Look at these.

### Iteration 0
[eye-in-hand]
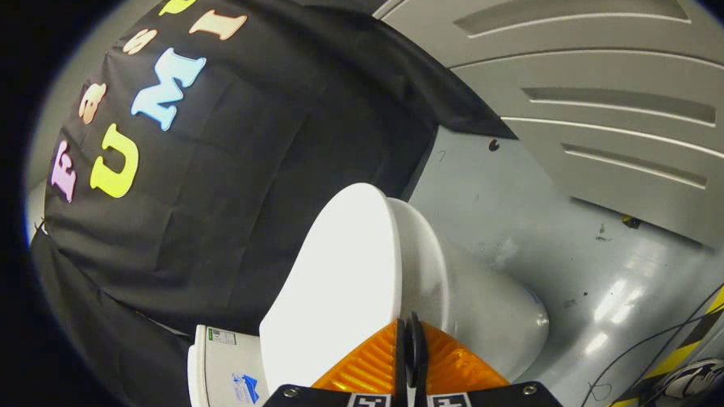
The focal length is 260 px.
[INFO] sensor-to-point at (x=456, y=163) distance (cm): 91.0
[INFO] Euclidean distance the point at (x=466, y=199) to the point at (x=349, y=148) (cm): 54.8
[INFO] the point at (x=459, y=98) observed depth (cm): 92.3
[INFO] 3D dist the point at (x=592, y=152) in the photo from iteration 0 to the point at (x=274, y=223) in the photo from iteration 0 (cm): 105.5
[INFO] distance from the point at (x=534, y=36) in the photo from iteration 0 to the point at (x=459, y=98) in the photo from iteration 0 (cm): 90.1

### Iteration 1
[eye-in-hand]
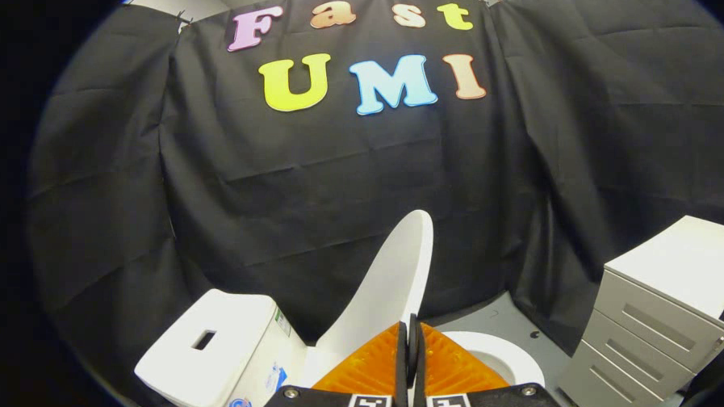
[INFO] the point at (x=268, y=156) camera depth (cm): 106.2
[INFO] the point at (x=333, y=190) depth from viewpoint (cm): 110.2
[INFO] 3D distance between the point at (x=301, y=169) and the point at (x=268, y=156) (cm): 16.1

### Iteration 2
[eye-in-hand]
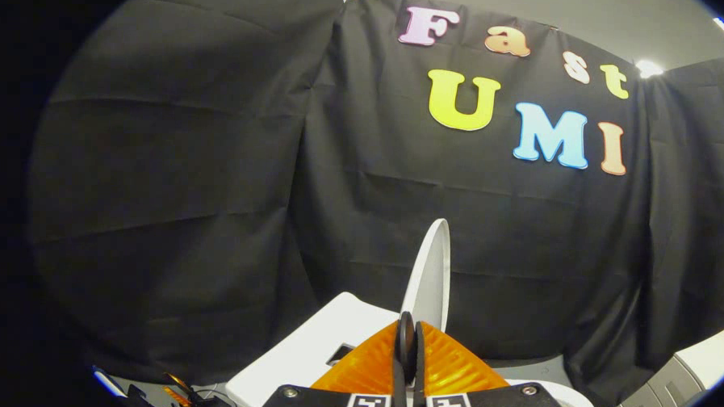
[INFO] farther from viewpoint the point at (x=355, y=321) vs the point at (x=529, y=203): point at (x=529, y=203)
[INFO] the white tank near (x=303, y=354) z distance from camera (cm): 30.3
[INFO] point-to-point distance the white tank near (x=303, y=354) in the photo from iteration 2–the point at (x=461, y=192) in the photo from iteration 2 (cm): 92.2
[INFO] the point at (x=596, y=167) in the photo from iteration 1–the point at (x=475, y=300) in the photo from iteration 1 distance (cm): 95.5
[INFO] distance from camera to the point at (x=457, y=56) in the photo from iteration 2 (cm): 105.5
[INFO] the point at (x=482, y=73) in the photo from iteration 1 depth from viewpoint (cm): 113.6
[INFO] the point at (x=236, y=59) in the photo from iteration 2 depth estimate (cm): 63.2
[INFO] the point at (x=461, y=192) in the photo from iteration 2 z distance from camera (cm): 102.6
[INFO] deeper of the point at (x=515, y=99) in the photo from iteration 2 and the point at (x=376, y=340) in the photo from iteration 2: point at (x=515, y=99) in the photo from iteration 2
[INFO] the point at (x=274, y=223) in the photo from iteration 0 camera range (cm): 105.0
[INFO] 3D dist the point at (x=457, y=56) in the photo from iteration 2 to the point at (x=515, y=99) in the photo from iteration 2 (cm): 37.8
